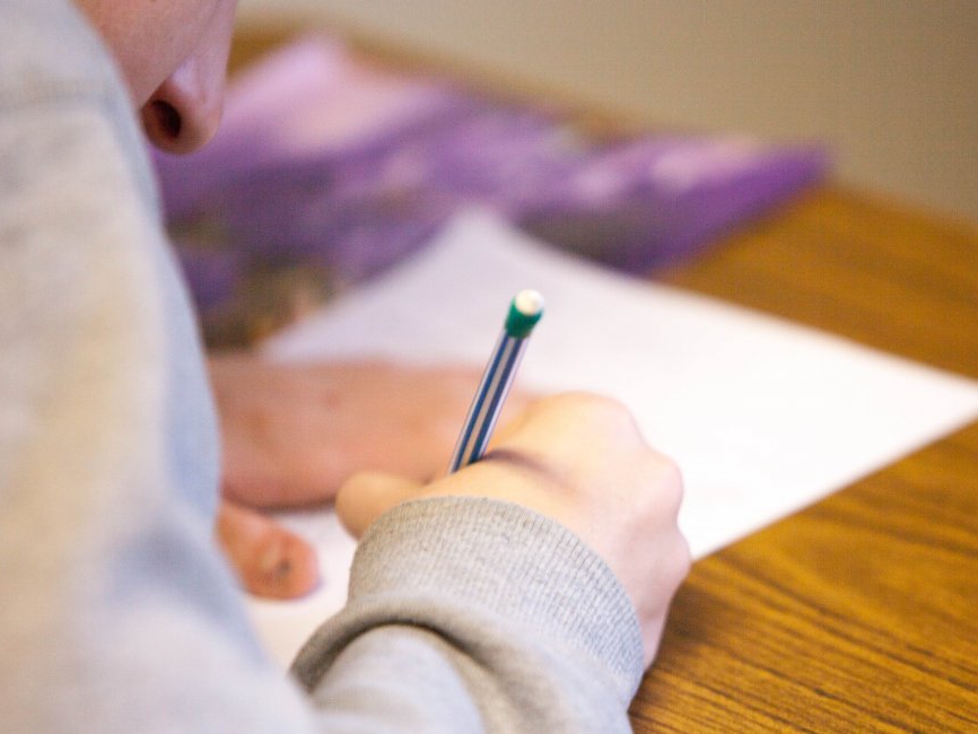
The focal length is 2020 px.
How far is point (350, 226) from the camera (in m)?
0.860
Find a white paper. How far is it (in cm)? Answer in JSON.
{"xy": [646, 358], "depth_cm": 72.8}
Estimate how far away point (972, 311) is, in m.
0.760
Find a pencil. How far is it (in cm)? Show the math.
Location: (496, 379)
Opposite edges: (452, 473), (533, 291)
Apparent size = √((533 - 452)² + (473 - 291)²) = 199 px
Physical size ≈ 5.3 cm
Depth = focal length · physical size / apparent size = 2020 · 5.3 / 199 = 53.8 cm
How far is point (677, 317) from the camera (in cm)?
76.1
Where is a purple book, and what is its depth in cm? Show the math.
Location: (415, 167)
Opposite edges: (165, 194), (827, 167)
Apparent size = √((827 - 165)² + (194 - 167)²) = 663 px
Physical size ≈ 29.4 cm
Depth = focal length · physical size / apparent size = 2020 · 29.4 / 663 = 89.6 cm
